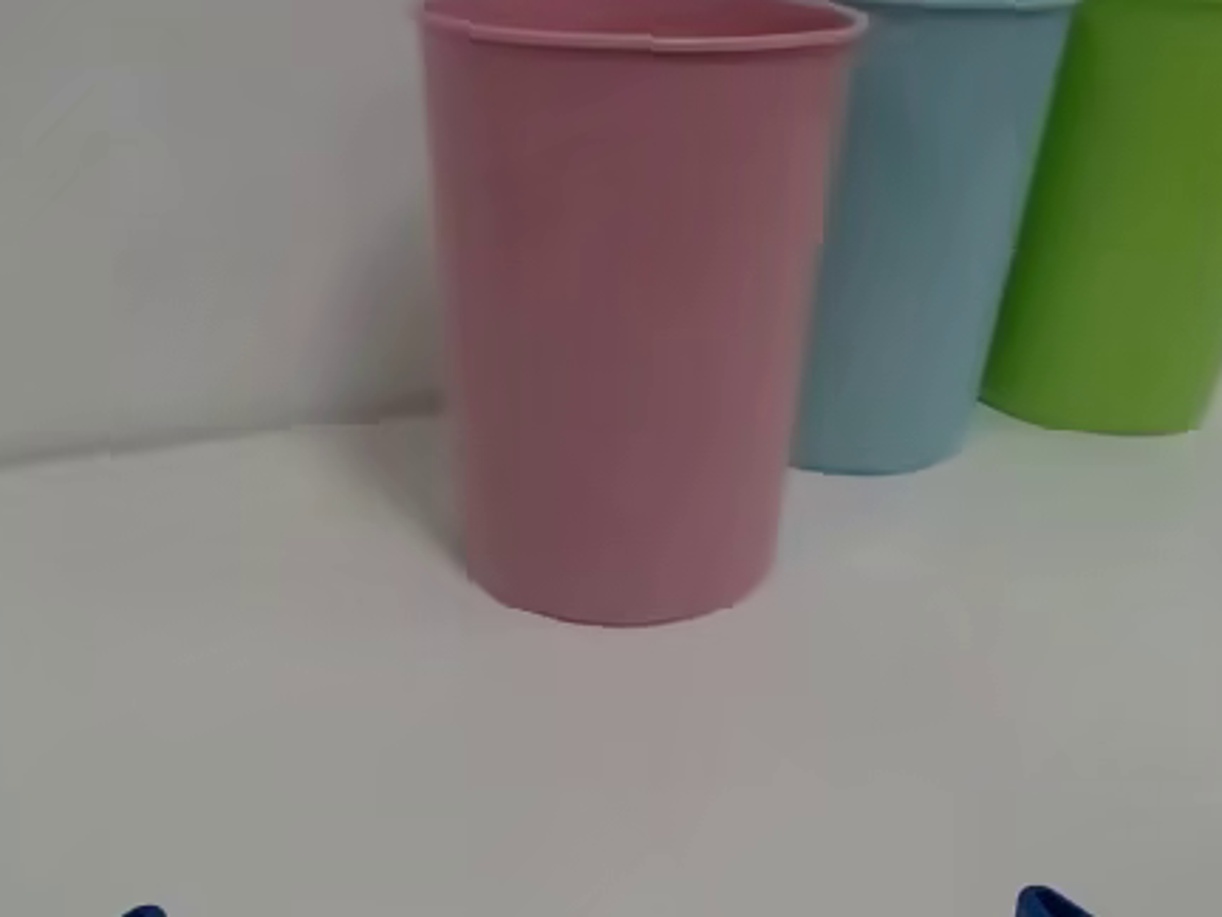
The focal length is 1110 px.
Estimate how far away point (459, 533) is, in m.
0.532
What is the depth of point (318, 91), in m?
0.530
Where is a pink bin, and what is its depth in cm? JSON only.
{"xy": [629, 244], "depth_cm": 37.3}
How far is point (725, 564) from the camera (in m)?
0.469
